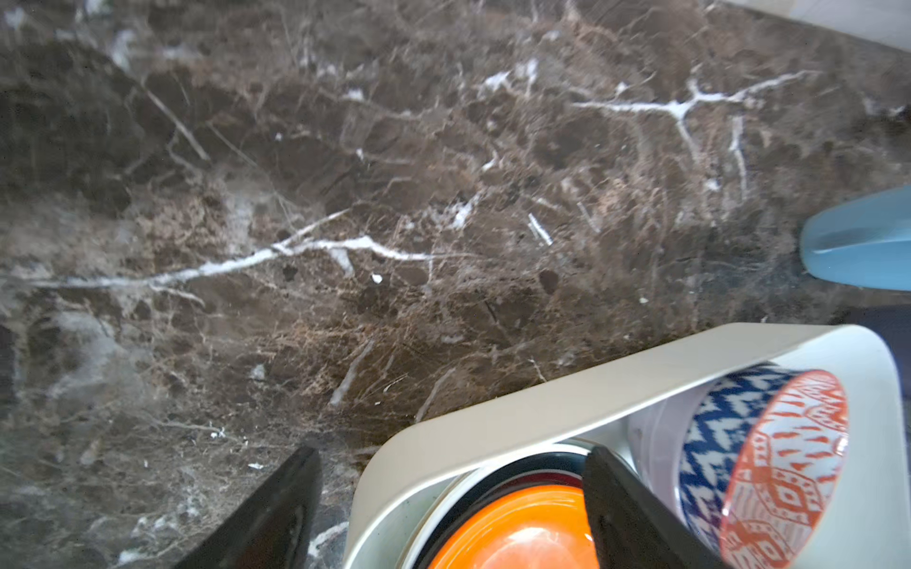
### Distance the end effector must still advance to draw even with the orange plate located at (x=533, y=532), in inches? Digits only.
1.5

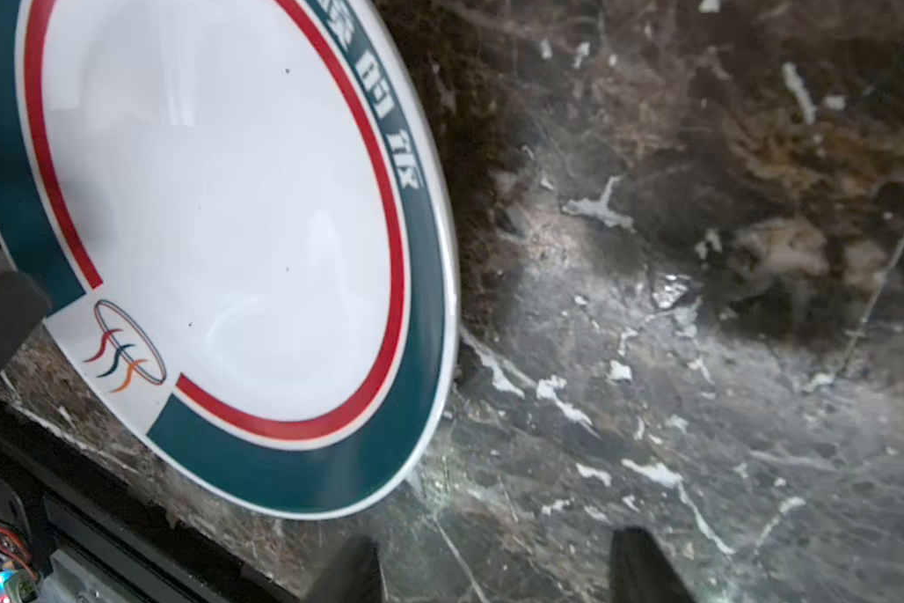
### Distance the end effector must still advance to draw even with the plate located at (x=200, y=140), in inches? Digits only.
3.6

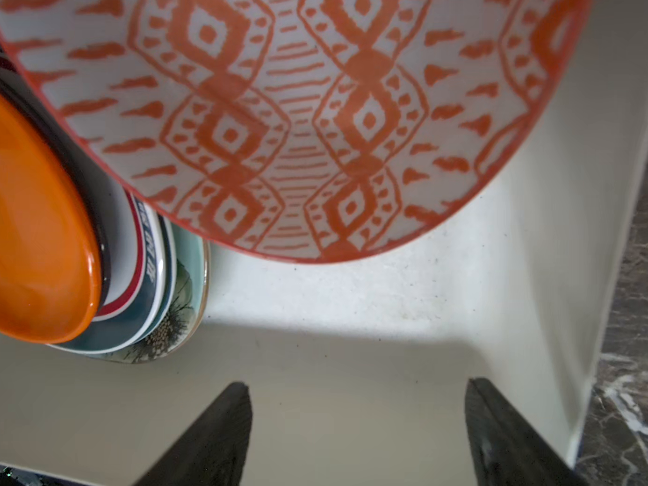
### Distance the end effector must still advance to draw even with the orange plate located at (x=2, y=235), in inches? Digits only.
3.6

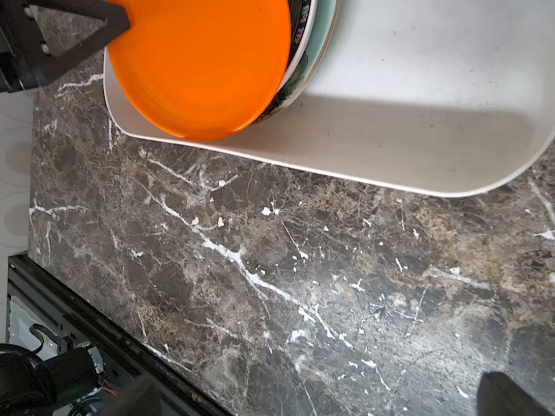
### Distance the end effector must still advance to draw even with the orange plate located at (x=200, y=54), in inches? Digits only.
9.2

